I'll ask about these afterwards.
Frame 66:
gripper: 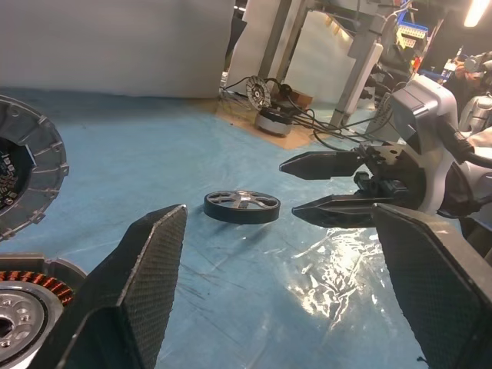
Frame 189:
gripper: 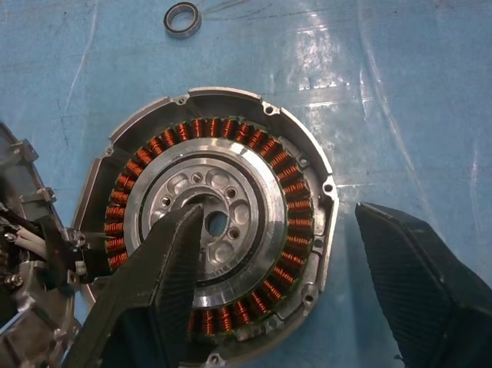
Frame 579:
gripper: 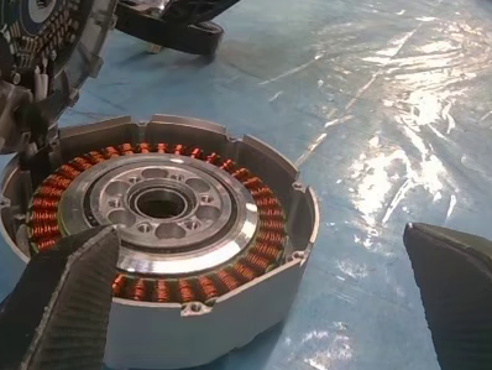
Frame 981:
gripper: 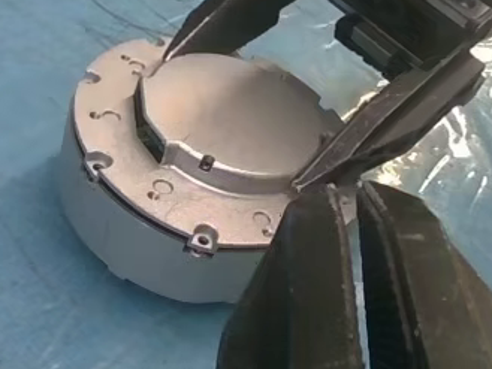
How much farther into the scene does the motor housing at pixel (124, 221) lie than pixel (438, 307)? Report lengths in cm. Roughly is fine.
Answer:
~9 cm
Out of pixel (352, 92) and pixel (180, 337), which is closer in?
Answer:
pixel (180, 337)
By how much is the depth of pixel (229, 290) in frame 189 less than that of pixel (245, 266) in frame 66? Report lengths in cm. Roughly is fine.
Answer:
17 cm
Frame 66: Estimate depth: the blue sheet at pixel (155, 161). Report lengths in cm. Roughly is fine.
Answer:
~42 cm
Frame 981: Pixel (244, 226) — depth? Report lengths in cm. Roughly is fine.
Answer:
~16 cm
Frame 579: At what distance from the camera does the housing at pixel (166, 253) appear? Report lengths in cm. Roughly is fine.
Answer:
~13 cm
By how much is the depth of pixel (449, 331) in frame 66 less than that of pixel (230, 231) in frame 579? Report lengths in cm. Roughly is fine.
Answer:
8 cm
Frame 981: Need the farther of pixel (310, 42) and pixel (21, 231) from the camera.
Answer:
pixel (310, 42)
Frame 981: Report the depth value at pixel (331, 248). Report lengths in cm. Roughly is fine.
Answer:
~8 cm
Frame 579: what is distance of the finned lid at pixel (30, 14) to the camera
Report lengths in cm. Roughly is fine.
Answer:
~13 cm
